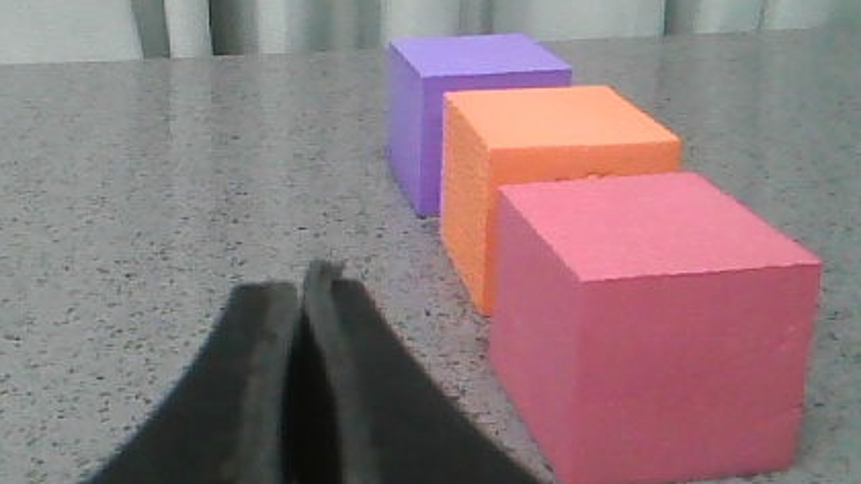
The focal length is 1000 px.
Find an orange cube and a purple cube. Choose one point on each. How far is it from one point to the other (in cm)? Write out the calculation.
Orange cube: at (505, 134), depth ≈ 32.2 cm
Purple cube: at (427, 66), depth ≈ 40.2 cm
Gap across the image ≈ 2.9 cm
Depth gap = 40.2 - 32.2 = 8.0 cm
Total distance = √(gap across the image² + depth gap²) = √(2.9² + 8.0²) = 8.5 cm
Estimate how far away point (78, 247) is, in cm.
38.4
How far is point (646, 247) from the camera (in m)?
0.245
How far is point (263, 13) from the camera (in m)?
0.674
